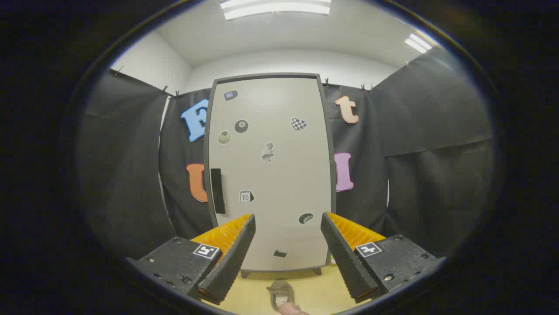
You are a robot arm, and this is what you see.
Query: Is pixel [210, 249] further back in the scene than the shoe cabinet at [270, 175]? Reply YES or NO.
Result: NO
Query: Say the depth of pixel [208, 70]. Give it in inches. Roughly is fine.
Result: approximately 54 in
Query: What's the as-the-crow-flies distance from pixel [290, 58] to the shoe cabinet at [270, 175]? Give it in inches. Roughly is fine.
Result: approximately 72 in
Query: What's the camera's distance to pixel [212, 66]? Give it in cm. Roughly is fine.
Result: approximately 137 cm
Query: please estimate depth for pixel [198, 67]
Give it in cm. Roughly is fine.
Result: approximately 137 cm
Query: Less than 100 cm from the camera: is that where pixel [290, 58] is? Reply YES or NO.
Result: NO
